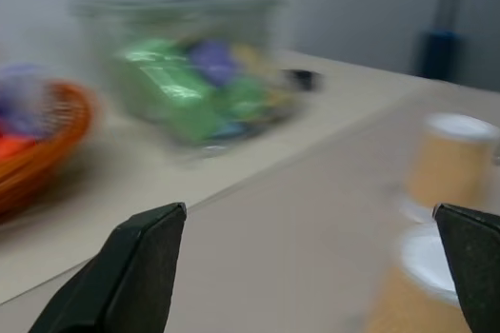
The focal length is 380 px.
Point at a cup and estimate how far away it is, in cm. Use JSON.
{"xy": [451, 171], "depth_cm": 29.1}
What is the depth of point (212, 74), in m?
0.429
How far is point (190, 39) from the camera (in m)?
0.451
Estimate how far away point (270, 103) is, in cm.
48.5
